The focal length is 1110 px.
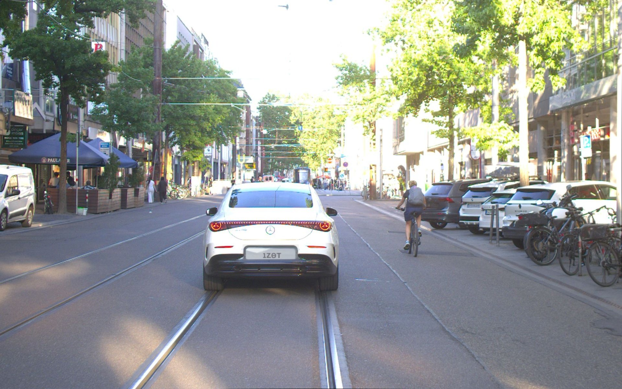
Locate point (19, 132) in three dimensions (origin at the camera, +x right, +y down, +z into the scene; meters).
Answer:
(-11.85, -2.37, 45.47)

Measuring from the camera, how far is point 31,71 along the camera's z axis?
52.1 metres

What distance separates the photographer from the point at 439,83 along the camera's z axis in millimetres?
42525

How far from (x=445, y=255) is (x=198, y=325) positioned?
40.3ft

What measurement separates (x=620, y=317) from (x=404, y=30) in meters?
30.4

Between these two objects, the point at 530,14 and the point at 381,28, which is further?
the point at 381,28

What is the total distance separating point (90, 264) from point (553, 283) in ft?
25.9

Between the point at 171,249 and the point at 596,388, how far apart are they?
1583 centimetres

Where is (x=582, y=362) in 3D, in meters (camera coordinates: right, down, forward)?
(2.42, 1.51, 9.81)

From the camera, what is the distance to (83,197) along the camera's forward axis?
148 feet

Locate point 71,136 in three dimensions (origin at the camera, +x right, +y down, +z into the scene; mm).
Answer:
(-9528, -2140, 44445)

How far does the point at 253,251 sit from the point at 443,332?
3.30m

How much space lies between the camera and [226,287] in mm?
14529

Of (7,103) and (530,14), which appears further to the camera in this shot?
(7,103)

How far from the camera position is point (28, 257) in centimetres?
2056

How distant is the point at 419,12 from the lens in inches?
1712

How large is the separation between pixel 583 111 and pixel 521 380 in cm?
3387

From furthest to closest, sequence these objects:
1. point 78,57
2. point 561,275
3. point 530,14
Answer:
point 78,57, point 530,14, point 561,275

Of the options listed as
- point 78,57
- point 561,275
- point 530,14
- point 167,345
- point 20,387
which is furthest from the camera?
point 78,57

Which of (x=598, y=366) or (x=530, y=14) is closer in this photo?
(x=598, y=366)

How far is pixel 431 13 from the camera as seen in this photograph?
41.6m

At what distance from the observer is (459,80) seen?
4179cm

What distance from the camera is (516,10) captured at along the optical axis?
27.2m
